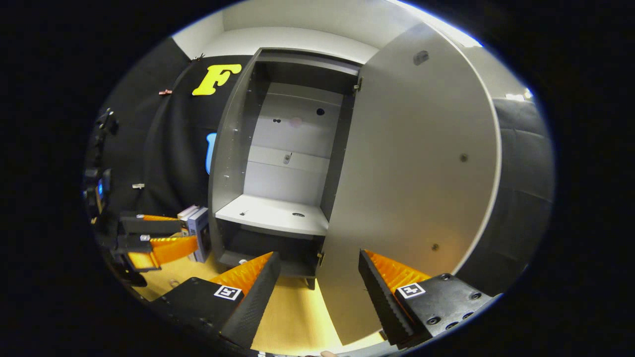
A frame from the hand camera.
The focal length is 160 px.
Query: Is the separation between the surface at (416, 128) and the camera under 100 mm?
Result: Nope.
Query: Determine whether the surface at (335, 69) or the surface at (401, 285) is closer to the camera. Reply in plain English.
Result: Between the surface at (335, 69) and the surface at (401, 285), the one that comes first in depth is the surface at (401, 285).
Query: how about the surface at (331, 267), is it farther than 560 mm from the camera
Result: Nope.
